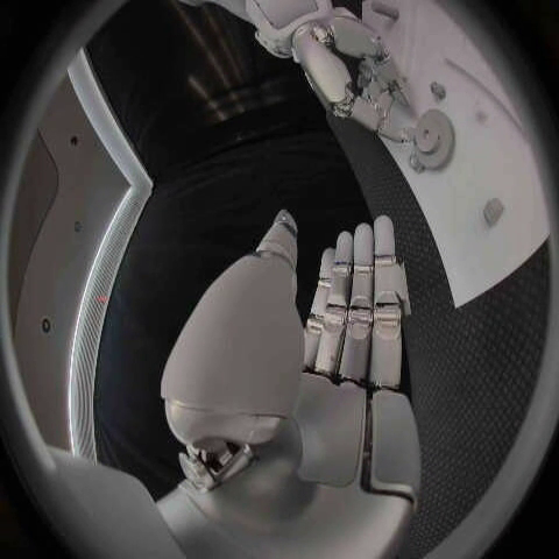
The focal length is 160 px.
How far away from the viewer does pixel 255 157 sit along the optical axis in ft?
3.904

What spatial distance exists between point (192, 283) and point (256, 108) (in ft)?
4.200

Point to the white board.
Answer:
[489,140]

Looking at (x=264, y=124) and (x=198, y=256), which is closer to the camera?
(x=198, y=256)

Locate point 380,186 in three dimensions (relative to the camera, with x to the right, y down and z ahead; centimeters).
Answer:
(23.9, -18.0, 31.6)

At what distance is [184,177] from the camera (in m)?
1.272

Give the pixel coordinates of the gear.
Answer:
(433, 134)

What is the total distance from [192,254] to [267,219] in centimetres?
49.4

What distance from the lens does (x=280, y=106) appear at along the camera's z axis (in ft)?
3.574

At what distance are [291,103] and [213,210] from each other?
1001 mm

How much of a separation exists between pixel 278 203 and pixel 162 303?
875 millimetres

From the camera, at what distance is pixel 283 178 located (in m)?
1.030

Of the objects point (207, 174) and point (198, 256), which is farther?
point (207, 174)

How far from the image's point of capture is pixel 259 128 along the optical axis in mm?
1241

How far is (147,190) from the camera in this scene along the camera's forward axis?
3.942 ft

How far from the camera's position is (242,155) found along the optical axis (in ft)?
4.068

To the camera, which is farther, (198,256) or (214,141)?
(214,141)

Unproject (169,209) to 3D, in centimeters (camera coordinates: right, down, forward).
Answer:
(-96.1, -48.8, 112.1)

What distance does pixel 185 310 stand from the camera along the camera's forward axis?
77.3 cm
